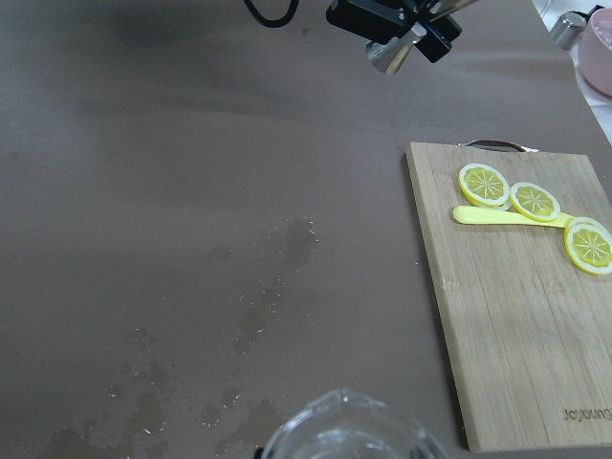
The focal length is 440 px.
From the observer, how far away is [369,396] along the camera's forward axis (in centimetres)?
37.5

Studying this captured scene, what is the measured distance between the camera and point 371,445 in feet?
1.151

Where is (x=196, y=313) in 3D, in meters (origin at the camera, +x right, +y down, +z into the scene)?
(-0.098, 0.075, 0.390)

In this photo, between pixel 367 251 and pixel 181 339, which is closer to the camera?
pixel 181 339

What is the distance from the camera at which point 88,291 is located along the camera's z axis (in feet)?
1.260

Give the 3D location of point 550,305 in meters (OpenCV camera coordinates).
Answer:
(0.238, 0.076, 0.433)

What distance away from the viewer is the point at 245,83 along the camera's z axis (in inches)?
21.82

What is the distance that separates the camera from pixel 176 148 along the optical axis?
482 millimetres

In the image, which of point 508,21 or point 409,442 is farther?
point 508,21

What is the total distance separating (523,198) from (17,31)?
631mm

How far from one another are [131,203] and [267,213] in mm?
134

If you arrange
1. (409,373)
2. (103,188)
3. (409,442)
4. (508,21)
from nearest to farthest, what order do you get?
(409,442)
(409,373)
(103,188)
(508,21)

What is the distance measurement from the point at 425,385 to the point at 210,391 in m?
0.184

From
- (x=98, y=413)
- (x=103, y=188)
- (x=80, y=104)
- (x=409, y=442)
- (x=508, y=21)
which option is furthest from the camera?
(x=508, y=21)

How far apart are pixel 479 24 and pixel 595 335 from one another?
52.1cm

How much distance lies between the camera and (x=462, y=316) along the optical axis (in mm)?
411

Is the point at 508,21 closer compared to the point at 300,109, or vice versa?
the point at 300,109

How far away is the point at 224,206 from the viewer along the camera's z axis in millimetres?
454

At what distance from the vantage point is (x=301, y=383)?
37.2 centimetres

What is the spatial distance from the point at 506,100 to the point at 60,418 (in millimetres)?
633

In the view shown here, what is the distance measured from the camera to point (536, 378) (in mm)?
391

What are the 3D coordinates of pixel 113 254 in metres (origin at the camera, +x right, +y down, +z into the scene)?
(-0.178, 0.025, 0.406)

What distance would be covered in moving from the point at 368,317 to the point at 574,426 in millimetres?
193
